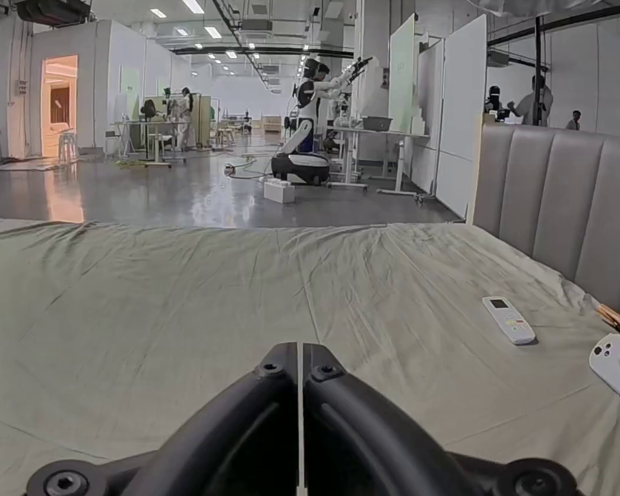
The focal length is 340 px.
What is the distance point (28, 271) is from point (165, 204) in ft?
9.061

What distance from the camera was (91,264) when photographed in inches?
26.35

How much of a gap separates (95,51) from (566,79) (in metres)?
10.213

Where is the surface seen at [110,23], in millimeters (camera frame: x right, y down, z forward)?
(-4125, -4449, 5016)

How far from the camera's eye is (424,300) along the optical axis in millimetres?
624

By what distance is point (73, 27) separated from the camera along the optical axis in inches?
191.23

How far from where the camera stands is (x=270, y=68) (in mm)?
6437

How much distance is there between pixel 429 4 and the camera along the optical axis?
5.177m

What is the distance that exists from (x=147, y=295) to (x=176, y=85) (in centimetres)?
723.6

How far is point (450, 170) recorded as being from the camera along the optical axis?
3021 millimetres

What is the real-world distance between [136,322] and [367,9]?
630.8 centimetres

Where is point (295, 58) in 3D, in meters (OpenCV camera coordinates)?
(-0.302, -4.032, 6.437)

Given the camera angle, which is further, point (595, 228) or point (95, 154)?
point (95, 154)

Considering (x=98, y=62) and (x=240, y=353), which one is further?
(x=98, y=62)

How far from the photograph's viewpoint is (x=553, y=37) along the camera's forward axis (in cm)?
544.8

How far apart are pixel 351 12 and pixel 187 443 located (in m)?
7.661

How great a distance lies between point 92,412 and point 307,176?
3.794m

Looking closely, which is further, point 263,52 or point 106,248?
point 263,52

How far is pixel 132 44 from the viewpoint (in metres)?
5.786

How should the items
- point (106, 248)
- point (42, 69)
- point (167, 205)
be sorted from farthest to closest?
point (42, 69)
point (167, 205)
point (106, 248)

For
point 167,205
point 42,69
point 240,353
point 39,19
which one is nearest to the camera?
point 240,353

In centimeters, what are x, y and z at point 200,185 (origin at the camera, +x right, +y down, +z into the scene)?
(-136.9, -76.5, 400.6)

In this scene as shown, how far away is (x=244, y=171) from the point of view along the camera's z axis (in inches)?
188.01
